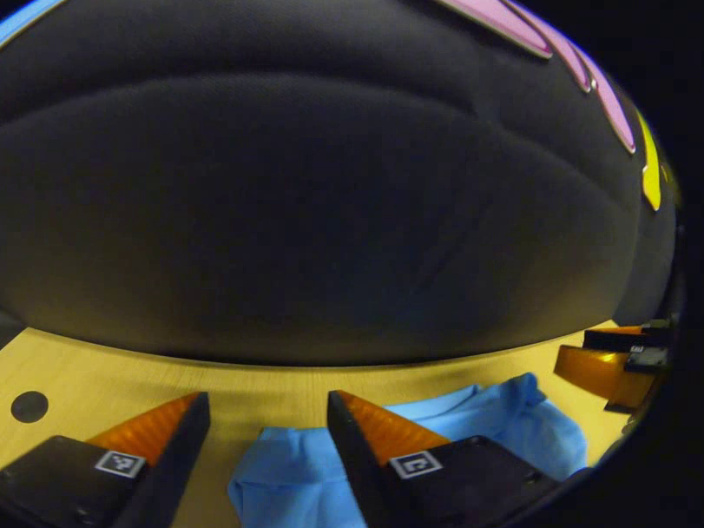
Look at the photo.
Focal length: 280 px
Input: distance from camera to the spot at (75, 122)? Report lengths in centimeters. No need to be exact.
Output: 6 cm
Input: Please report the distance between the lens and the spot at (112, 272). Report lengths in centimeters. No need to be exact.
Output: 13 cm
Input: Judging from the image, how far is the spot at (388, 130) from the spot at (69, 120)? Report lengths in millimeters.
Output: 153 mm
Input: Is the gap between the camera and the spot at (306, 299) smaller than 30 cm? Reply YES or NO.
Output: YES
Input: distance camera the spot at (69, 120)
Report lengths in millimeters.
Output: 60 mm
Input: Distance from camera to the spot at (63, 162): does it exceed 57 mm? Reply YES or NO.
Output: YES
